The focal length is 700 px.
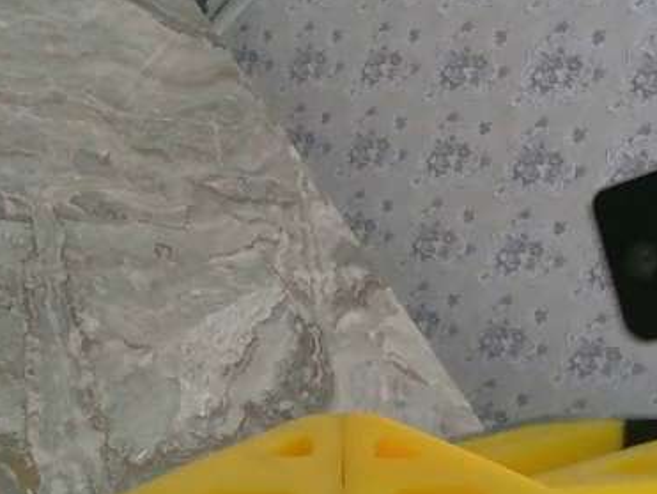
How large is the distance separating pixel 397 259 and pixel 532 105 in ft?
0.683

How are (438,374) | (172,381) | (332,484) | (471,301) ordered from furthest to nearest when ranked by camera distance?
(471,301)
(438,374)
(172,381)
(332,484)

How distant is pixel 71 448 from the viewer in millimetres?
352

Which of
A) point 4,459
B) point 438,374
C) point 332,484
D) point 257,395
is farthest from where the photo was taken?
point 438,374

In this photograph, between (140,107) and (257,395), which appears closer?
(257,395)

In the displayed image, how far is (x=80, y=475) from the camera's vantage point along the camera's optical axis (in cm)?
34.8

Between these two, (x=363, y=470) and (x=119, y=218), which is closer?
(x=363, y=470)

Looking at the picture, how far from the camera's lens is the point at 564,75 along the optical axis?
0.612 metres

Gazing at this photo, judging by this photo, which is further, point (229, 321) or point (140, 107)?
point (140, 107)

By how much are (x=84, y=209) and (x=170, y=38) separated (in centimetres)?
25.5

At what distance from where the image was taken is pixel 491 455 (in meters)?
0.135

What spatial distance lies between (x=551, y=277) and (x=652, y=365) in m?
0.115

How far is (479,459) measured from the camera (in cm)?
7.7

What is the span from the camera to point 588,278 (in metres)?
0.636

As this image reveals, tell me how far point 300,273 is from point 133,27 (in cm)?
26.2

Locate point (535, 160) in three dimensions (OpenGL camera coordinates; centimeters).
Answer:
(19.2, 8.1, -64.0)

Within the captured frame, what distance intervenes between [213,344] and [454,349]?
328 millimetres

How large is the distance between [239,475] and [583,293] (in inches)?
24.28

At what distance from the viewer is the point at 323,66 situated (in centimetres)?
73.1

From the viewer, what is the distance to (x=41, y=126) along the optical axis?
457mm

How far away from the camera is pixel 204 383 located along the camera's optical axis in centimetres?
43.5

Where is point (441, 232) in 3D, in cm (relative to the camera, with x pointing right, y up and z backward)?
(11.4, 1.5, -69.9)

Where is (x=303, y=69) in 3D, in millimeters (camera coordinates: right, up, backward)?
(-27, 193, -745)
